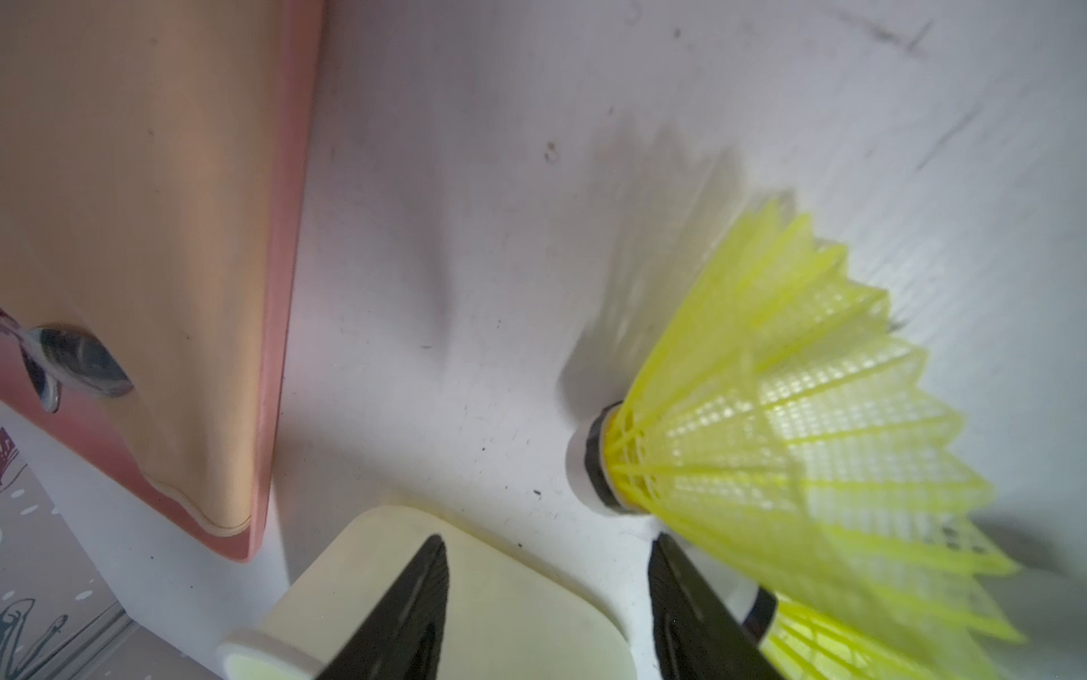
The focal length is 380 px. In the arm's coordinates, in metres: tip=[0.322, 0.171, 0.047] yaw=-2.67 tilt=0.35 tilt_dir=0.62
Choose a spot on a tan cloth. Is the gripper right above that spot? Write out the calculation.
Tan cloth: at (137, 83)
Spot straight below the gripper: (583, 447)
Offset right in the image ~ -0.131 m
Offset up in the image ~ 0.096 m
Image right, in the arm's axes = (cos(yaw), sin(yaw)) = (cos(-2.67), sin(-2.67)) = (-0.891, -0.454)
Image up, in the arm's axes = (-sin(yaw), cos(yaw)) = (0.454, -0.891)
Move = offset right * image right + offset up * image up = -0.131 * (-0.891, -0.454) + 0.096 * (0.454, -0.891) = (0.160, -0.026) m
Target = tip + move = (0.322, 0.171) + (0.160, -0.026) = (0.482, 0.145) m
Length of the move = sqrt(0.160**2 + (-0.026)**2) = 0.162 m
Lined up (within 0.02 m)? 0.162 >= 0.02, so no
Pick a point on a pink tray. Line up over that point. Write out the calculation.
Pink tray: at (96, 442)
Spot straight below the gripper: (583, 447)
Offset right in the image ~ -0.310 m
Offset up in the image ~ -0.084 m
Image right, in the arm's axes = (cos(yaw), sin(yaw)) = (cos(-2.67), sin(-2.67)) = (-0.891, -0.454)
Image up, in the arm's axes = (-sin(yaw), cos(yaw)) = (0.454, -0.891)
Move = offset right * image right + offset up * image up = -0.310 * (-0.891, -0.454) + (-0.084) * (0.454, -0.891) = (0.238, 0.216) m
Target = tip + move = (0.322, 0.171) + (0.238, 0.216) = (0.560, 0.387) m
Length of the move = sqrt(0.238**2 + 0.216**2) = 0.321 m
Already lined up (within 0.02 m)? 0.321 >= 0.02, so no
